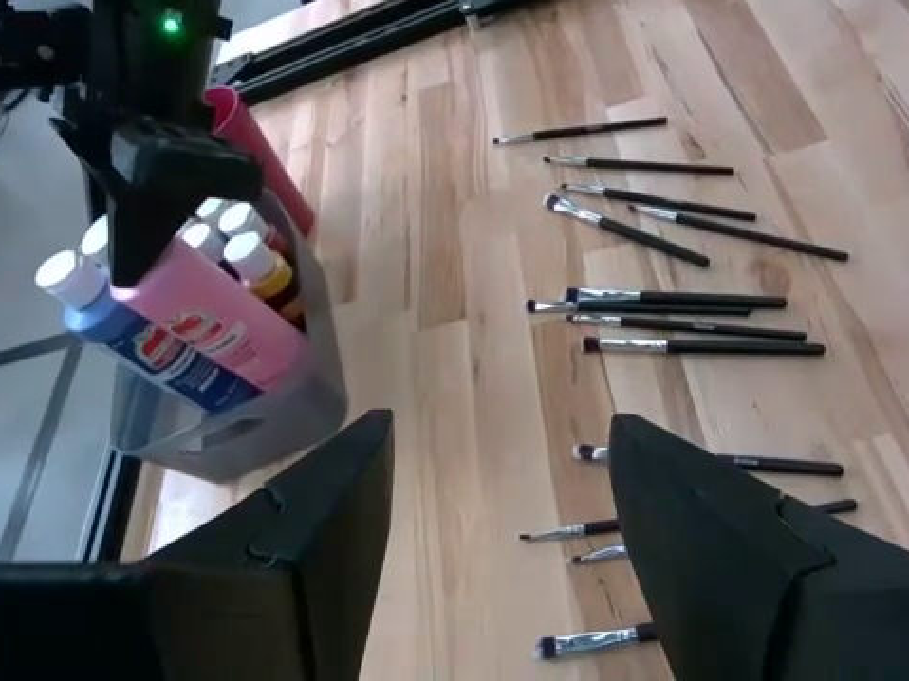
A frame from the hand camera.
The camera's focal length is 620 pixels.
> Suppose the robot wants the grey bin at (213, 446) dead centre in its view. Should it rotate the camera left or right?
left
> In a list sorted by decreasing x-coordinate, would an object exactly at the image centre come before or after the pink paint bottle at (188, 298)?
before
